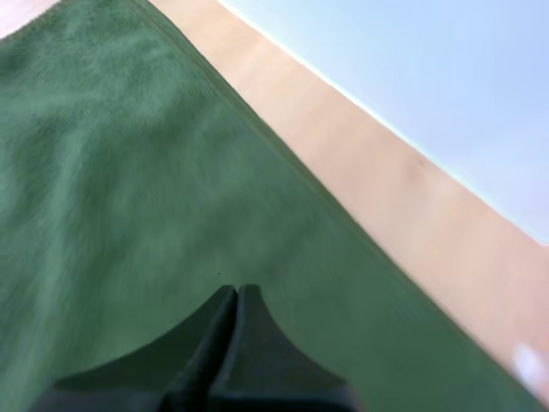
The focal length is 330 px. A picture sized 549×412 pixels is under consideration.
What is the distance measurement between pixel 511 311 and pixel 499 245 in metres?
0.034

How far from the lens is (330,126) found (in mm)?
192

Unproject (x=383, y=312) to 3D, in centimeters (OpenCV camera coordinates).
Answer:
(5.1, 5.1, 16.3)

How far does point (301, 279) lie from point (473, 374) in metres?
0.093

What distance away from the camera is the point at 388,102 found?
191 millimetres

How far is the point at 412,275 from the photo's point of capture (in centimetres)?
17.1

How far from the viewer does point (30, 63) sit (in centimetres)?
18.6

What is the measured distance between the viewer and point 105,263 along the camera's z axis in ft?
0.522

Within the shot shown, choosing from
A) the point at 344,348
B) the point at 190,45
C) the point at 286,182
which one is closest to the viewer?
the point at 344,348

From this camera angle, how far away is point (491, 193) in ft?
0.577

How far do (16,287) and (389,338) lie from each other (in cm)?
17.7

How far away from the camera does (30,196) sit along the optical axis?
165 millimetres

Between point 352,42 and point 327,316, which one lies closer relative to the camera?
point 327,316

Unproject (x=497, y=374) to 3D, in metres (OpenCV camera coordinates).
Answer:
(0.106, 0.080, 0.159)

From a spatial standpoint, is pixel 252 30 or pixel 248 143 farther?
pixel 252 30

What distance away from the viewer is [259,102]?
0.193 m

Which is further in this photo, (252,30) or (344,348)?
(252,30)

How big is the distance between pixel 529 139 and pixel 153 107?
0.190m

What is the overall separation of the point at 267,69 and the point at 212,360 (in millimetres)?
173

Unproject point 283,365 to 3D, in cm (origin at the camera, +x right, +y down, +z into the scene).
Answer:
(0.1, 2.9, 6.2)

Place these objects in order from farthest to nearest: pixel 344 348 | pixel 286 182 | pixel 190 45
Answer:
pixel 190 45
pixel 286 182
pixel 344 348

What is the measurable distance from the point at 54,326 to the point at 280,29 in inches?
7.90

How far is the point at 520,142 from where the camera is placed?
15.6cm
